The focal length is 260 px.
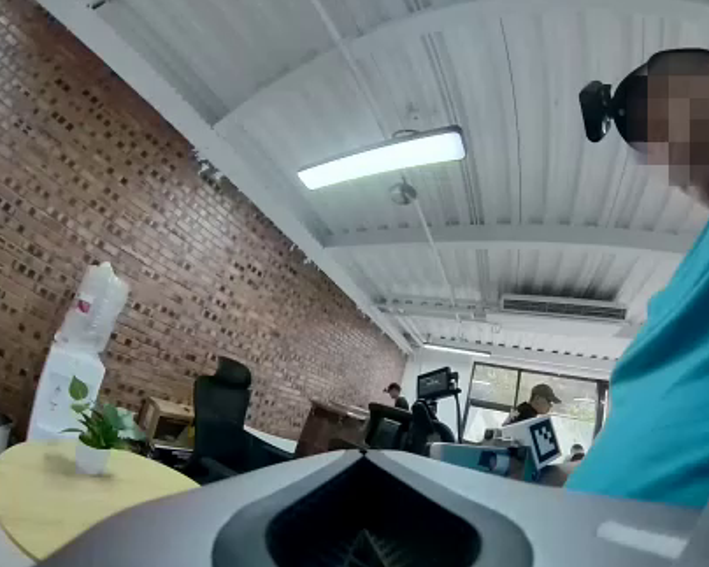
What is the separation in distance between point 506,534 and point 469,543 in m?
0.011

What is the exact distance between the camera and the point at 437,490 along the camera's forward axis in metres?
0.067

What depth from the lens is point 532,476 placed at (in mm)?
225

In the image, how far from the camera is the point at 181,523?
45mm

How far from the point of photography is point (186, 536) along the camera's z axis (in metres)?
0.041

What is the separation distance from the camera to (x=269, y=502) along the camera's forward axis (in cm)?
6.0

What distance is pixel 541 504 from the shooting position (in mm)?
49

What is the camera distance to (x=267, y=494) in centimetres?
6.4

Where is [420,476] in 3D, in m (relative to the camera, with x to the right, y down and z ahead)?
(0.023, 0.068, 0.076)

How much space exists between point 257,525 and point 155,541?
0.027 m

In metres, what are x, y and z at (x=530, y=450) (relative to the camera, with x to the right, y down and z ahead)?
(0.215, 0.194, 0.241)

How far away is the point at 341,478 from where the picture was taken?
0.082m
